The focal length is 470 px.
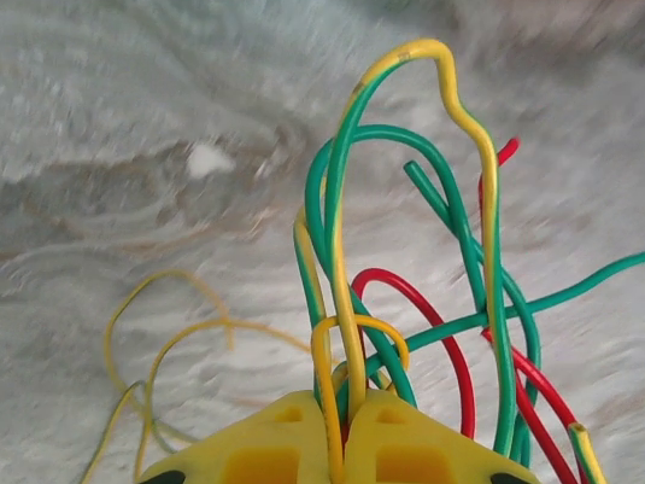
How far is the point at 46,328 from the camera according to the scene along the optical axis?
185mm

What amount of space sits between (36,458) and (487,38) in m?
0.341

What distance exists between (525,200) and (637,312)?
0.348ft

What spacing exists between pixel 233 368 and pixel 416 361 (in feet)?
0.301

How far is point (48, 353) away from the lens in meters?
0.183

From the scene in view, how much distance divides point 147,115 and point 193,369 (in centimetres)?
11.8

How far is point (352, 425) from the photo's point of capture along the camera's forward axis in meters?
0.077

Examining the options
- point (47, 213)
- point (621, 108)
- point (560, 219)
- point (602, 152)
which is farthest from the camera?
point (621, 108)

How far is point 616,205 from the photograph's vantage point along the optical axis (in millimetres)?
321

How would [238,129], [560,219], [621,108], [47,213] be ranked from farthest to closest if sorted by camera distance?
[621,108], [560,219], [238,129], [47,213]

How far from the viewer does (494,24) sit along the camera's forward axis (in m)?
0.326

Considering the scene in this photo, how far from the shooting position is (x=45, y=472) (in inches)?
6.78

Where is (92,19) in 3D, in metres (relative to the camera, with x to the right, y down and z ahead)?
(-0.109, -0.105, 0.225)

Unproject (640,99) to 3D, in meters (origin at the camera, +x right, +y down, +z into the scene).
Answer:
(0.249, -0.112, 0.364)

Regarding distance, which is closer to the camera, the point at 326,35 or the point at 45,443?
the point at 45,443

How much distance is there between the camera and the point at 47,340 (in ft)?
0.603

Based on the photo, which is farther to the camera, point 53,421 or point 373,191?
point 373,191

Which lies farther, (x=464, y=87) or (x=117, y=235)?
(x=464, y=87)

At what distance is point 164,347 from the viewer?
19.8 centimetres

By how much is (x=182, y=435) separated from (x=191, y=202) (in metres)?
0.100

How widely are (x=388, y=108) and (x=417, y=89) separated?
0.026m

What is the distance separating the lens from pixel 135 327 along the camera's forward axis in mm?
196

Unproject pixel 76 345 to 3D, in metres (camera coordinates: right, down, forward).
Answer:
(-0.097, 0.041, 0.187)
